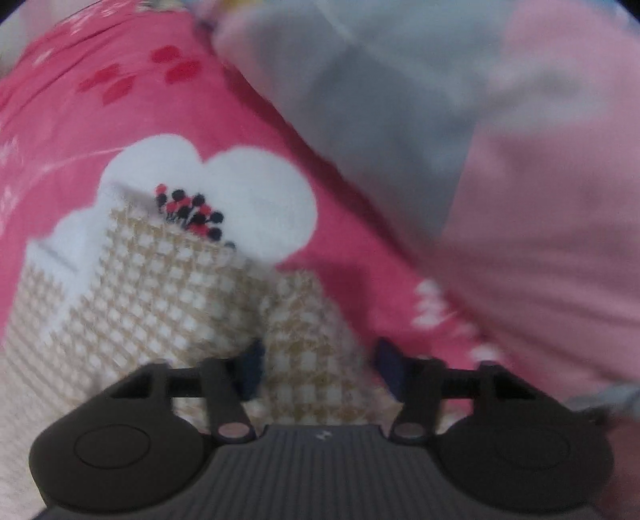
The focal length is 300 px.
Check which of point (203, 379) and point (160, 68) is farther from the camera.
Answer: Point (160, 68).
Estimate the true distance between point (326, 177) and point (266, 244).
Answer: Roughly 7.1 cm.
Which is at less depth: point (359, 486) or point (128, 394)?
Answer: Point (359, 486).
So how far away from us is point (326, 177) in this picture?
Answer: Roughly 22.3 cm.
Estimate the distance from the camera to point (132, 201).
Answer: Roughly 20.3 cm.
need distance point (203, 379) to point (128, 394)
Answer: Roughly 2.5 cm.
Tell me how far into the scene point (266, 244) sits, measured from the camera.
Answer: Roughly 20.2 cm.
